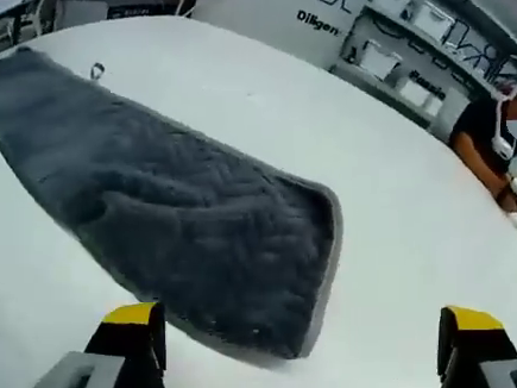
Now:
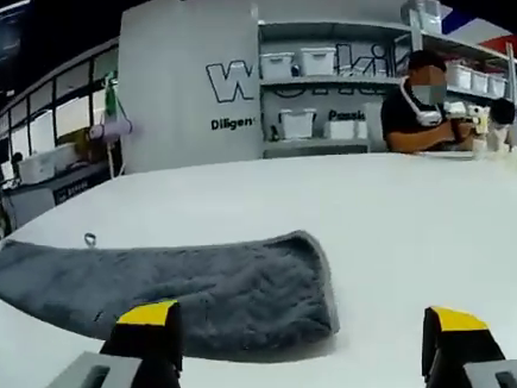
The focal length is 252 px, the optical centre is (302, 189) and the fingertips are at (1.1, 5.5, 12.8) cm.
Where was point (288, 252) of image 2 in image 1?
[301, 206]
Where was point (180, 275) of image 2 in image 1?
[163, 163]
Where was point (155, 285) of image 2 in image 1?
[131, 166]
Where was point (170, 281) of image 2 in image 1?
[150, 168]
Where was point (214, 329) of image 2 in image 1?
[169, 273]
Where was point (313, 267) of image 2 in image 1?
[320, 246]
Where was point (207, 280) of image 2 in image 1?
[188, 189]
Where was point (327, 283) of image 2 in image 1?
[326, 284]
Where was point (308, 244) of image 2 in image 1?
[329, 211]
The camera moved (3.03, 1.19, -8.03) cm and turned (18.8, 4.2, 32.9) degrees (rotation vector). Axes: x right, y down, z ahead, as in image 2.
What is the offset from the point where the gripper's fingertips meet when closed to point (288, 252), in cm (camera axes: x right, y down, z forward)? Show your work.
In image 1: (301, 206)
Lens distortion: small
Corrected for the turn = (301, 206) rotated by (-18.8, -4.2, -32.9) degrees = (317, 292)
Disparity in y = 292 − 252 = 40 px
Pixels from centre = 292 − 189 = 103 px
Depth = (focal length × move down − pixels from centre × move ahead) / disparity = (252 × 1.19 − 103 × (-8.03)) / 40 = (299.88 − (-827.09)) / 40 = 1126.97 / 40 = 28.2 cm
Right of the camera ≈ -1.7 cm
Down from the camera ≈ 7.2 cm
From the fingertips = (right, down, depth) − fingertips = (-1.7, 7.2, 28.2) − (1.1, 5.5, 12.8) = (-2.8, 1.7, 15.4) cm
Between the fingers? no
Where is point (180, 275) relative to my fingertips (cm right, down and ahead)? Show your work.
In image 1: (163, 163)
Lens distortion: too large to triangulate
Depth by eye ≈ 25.9 cm
Right of the camera ≈ -14.5 cm
Down from the camera ≈ 10.1 cm
From the fingertips = (right, down, depth) − fingertips = (-14.5, 10.1, 25.9) − (1.1, 5.5, 12.8) = (-15.6, 4.6, 13.1) cm
Between the fingers? no
